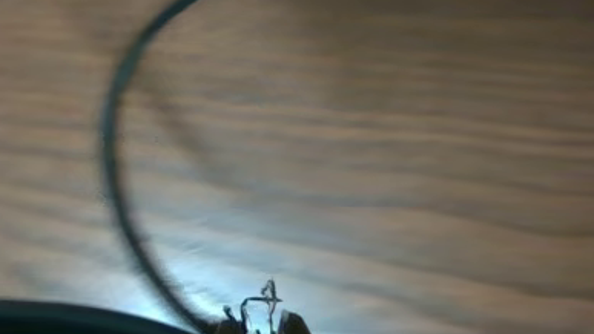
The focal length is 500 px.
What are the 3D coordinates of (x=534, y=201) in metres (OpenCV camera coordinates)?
(0.094, 0.014, 0.207)

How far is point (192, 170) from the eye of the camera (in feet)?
0.670

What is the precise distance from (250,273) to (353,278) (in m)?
0.043

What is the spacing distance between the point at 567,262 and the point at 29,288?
0.750ft

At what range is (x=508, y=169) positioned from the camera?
20.5 cm

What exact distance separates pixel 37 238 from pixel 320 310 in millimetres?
127

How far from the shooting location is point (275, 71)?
200 mm

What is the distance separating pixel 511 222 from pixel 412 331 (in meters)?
0.061

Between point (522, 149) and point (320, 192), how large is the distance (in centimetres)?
8.1

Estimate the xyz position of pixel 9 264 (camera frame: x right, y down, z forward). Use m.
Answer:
(-0.128, 0.043, 0.208)

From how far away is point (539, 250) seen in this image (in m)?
0.209

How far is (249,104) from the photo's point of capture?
0.661 feet

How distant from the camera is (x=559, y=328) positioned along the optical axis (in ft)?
0.699

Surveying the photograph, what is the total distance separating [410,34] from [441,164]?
53mm

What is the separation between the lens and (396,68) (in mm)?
200

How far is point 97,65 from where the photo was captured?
19.9 cm

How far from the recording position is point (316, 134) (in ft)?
0.666

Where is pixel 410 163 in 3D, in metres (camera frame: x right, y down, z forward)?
(0.045, -0.001, 0.205)
